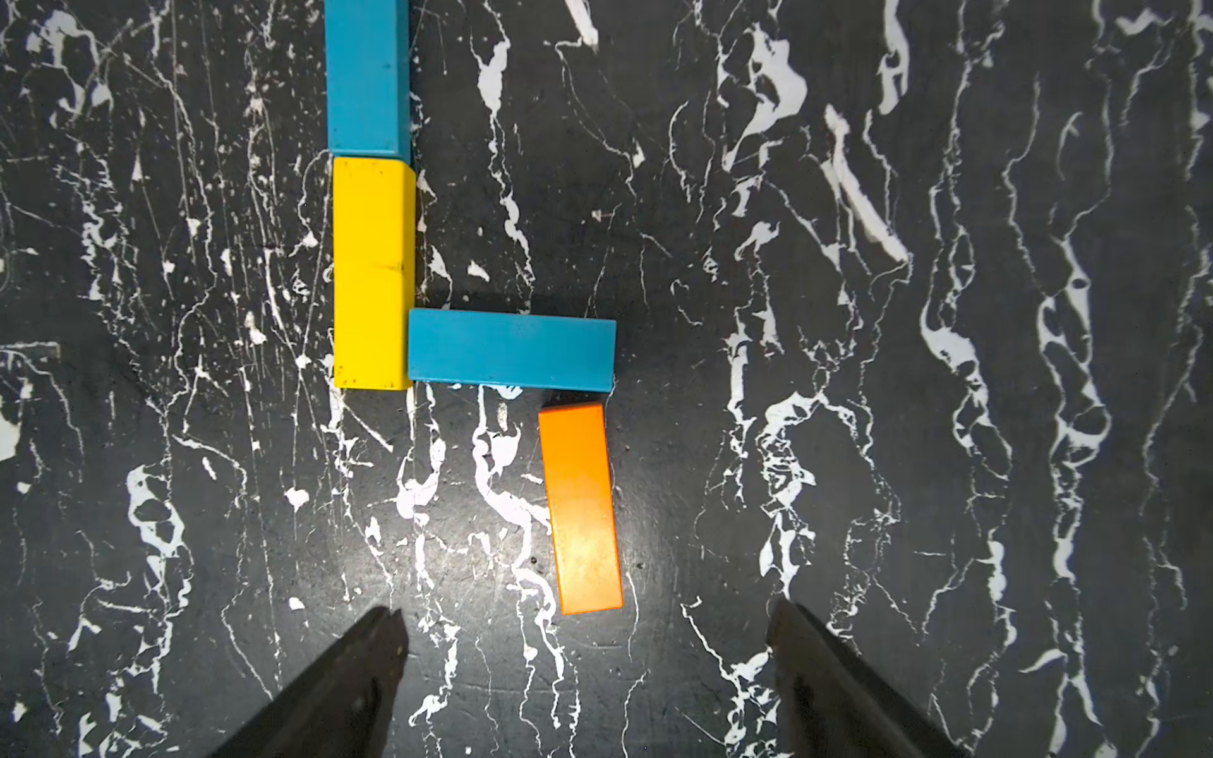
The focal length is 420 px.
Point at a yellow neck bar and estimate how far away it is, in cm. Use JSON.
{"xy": [374, 273], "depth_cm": 18.1}
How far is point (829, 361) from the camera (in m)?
0.201
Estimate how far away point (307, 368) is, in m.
0.200
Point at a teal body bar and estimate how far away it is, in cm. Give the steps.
Position in the image: (513, 352)
Endpoints: (408, 344), (614, 357)
Apparent size = sqrt((614 - 408)^2 + (357 - 344)^2) = 206 px
True size ≈ 9.0 cm
Distance = focal length * true size / apparent size = 420 * 9.0 / 206 = 18.3 cm
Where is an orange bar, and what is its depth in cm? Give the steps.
Position in the image: (582, 510)
Endpoints: (569, 406), (593, 611)
Apparent size = sqrt((593 - 569)^2 + (611 - 406)^2) = 206 px
True size ≈ 9.0 cm
Distance = focal length * true size / apparent size = 420 * 9.0 / 206 = 18.3 cm
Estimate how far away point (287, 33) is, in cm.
18.6
